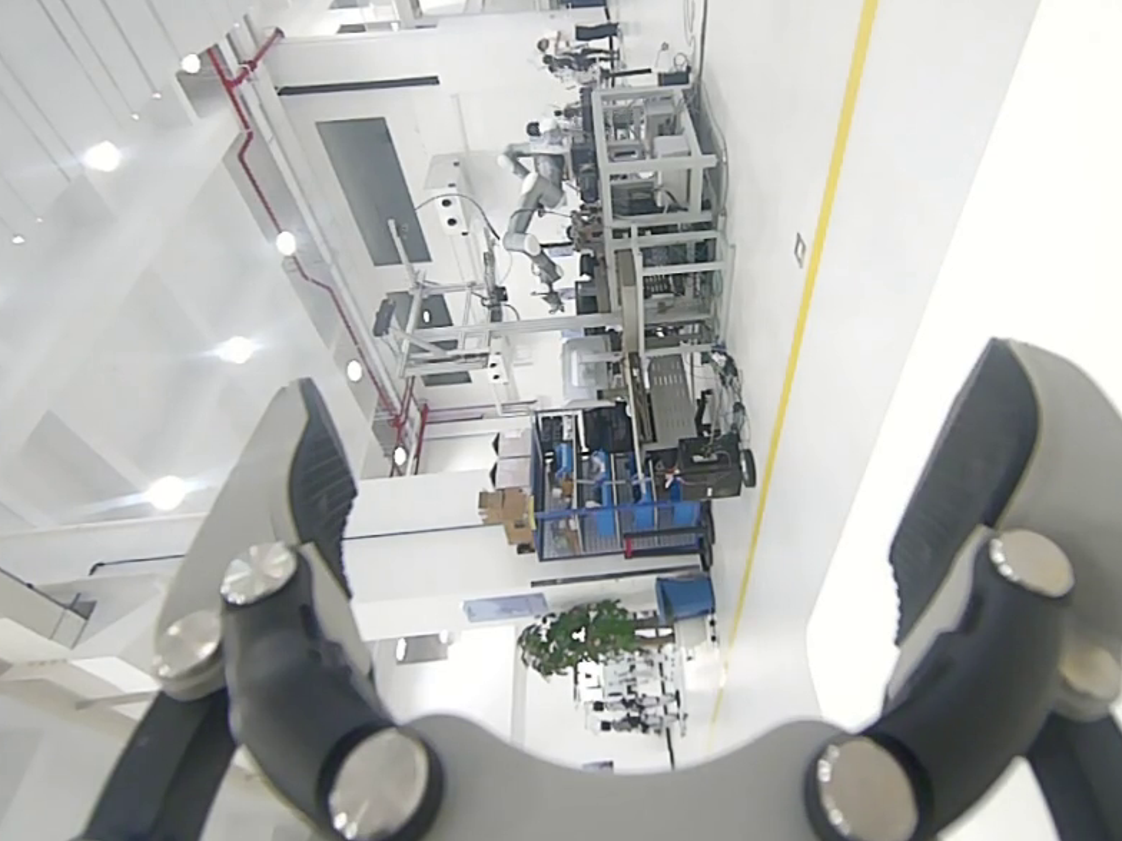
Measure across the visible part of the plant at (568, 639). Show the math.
True span ≈ 111.1 cm
Opposite edges: (522, 655), (634, 618)
Apparent span = √((634 - 522)² + (655 - 618)²) = 118 px
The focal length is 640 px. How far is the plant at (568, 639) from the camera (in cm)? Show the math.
Distance = focal length × true span / apparent span = 640 × 111.1 / 118 = 602.6 cm
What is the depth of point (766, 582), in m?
3.860
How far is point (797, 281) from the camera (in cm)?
285.1
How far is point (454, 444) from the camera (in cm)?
714.5
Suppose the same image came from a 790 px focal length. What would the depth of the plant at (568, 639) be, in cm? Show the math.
Distance = focal length × true span / apparent span = 790 × 111.1 / 118 = 743.8 cm
